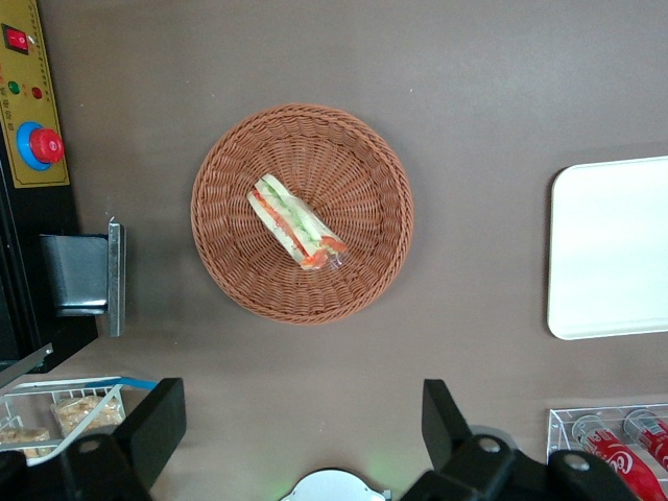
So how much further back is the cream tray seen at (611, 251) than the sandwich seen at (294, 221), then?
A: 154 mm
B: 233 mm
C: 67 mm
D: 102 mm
D
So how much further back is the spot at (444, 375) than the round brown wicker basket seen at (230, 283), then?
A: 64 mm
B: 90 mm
B
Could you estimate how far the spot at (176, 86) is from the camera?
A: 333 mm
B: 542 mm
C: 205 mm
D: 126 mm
B
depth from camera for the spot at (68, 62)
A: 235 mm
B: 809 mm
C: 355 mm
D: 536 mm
D
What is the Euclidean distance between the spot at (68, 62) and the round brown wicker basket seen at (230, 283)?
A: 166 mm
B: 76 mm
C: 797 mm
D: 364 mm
D
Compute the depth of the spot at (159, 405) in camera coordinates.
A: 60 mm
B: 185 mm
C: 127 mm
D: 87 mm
C
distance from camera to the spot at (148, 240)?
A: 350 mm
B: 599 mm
B
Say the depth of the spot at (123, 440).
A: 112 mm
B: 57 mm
A
